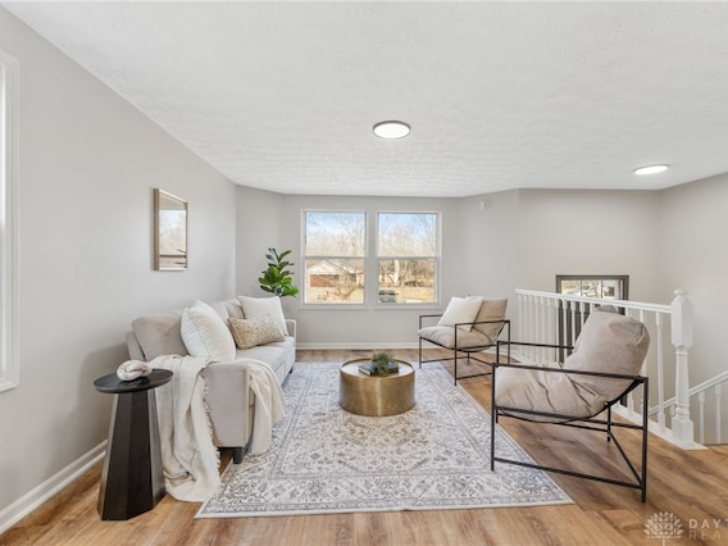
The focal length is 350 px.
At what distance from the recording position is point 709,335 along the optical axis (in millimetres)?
4003

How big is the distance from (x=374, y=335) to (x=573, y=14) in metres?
4.48

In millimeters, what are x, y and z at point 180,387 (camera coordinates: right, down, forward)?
(-1043, 654, 2065)

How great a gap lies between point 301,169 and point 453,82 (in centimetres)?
223

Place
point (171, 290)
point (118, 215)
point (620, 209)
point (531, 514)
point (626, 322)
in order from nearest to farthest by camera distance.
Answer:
1. point (531, 514)
2. point (626, 322)
3. point (118, 215)
4. point (171, 290)
5. point (620, 209)

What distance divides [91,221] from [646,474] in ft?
11.6

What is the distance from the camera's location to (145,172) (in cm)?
282

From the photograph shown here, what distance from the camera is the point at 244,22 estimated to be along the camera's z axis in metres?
1.66

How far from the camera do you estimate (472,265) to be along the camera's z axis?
17.6ft

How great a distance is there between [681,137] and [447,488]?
3.37 meters

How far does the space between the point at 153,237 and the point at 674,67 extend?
3655 millimetres

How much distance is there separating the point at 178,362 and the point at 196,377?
0.17m

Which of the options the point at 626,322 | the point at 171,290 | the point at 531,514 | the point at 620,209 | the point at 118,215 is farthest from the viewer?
the point at 620,209

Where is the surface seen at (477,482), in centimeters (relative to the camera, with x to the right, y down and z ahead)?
(64, 118, 197)

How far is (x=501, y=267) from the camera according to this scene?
4982 mm

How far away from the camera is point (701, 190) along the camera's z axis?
421 centimetres

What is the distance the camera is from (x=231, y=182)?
4734mm

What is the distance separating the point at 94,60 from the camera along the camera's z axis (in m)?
2.08

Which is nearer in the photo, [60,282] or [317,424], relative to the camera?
[60,282]

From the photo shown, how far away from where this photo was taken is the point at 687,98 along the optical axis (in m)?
2.23

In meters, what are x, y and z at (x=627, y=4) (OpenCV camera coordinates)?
(1.13, -1.15, 1.48)

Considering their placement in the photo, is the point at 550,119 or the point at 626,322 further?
the point at 550,119

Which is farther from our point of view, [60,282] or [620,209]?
[620,209]
